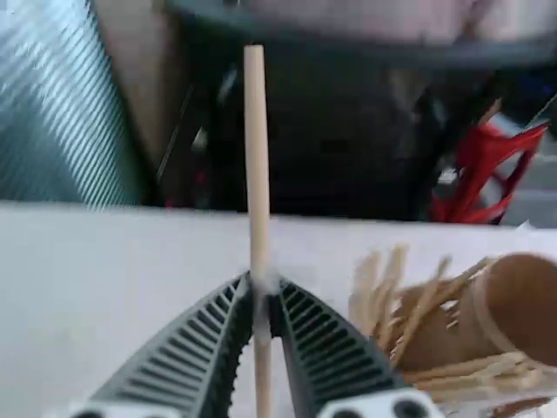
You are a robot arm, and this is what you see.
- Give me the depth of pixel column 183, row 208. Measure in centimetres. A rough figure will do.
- 131cm
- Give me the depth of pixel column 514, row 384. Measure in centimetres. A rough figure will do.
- 21cm
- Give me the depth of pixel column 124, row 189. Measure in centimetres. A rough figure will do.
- 111cm
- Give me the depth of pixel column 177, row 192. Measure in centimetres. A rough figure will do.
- 129cm
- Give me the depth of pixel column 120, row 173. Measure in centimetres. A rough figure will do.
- 108cm
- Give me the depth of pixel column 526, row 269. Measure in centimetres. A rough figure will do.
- 25cm
